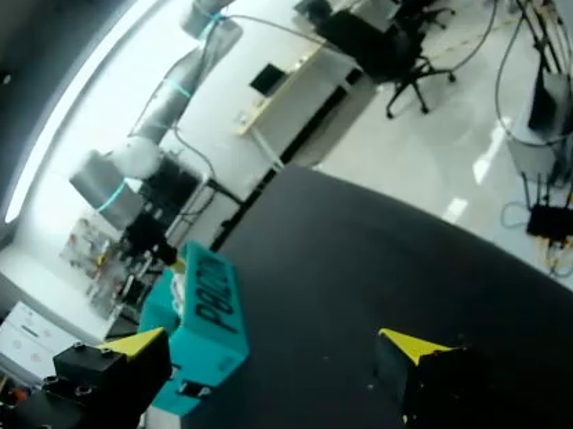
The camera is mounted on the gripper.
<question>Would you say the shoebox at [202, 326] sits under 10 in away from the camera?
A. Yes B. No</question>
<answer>B.</answer>
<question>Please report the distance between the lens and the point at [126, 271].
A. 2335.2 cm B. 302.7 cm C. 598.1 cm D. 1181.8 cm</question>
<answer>B.</answer>
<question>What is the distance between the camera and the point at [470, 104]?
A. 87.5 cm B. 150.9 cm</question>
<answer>B.</answer>
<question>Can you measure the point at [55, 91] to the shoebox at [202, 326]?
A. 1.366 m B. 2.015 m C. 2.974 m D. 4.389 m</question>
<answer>C.</answer>
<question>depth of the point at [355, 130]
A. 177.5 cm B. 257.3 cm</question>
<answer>B.</answer>
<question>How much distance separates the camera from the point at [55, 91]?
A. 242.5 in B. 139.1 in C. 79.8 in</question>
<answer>C.</answer>
